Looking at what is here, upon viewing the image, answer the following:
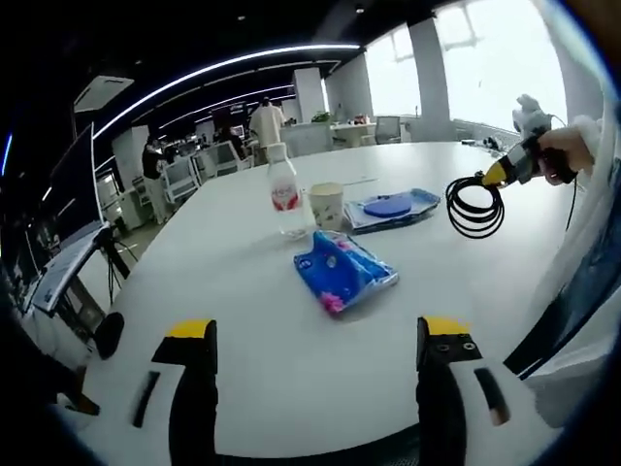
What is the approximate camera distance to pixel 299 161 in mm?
993

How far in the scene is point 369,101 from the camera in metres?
4.011

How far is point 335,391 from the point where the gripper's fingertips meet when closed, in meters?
0.107

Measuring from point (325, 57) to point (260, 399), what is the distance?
6173mm

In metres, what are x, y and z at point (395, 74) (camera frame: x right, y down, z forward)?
(1.461, -2.916, 2.780)

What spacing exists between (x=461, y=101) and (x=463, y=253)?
9.239 ft

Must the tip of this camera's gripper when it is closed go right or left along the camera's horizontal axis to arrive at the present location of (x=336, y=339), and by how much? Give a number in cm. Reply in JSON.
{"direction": "right", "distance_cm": 2.4}

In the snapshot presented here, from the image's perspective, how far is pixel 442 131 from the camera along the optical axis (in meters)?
1.511

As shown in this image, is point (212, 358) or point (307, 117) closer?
point (212, 358)

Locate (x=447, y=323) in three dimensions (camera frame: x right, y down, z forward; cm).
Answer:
(7.1, 5.1, 8.7)

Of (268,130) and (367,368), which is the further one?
(268,130)

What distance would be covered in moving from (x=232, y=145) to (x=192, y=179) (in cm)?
84.9

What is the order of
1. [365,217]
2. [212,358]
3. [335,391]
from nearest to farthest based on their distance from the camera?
1. [212,358]
2. [335,391]
3. [365,217]

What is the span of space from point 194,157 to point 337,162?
3126 millimetres

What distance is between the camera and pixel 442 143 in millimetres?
1144

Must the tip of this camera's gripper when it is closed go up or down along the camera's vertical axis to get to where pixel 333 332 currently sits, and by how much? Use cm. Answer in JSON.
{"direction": "down", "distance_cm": 6.4}

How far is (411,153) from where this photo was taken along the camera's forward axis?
891 mm

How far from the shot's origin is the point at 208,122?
4.785 meters

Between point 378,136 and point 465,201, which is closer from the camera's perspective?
point 465,201

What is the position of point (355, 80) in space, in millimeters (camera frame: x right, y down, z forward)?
(988, -3852, 4136)

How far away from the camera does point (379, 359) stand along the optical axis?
0.172 metres

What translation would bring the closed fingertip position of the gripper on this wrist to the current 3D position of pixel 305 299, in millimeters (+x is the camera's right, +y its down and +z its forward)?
(-13, 40, 135)

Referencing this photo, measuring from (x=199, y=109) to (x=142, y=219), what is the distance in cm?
381.5

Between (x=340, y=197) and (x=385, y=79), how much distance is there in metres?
4.267

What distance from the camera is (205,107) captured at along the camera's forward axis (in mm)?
4641

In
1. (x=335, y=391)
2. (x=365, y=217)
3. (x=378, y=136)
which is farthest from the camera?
(x=378, y=136)

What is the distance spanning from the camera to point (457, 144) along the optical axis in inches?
44.13
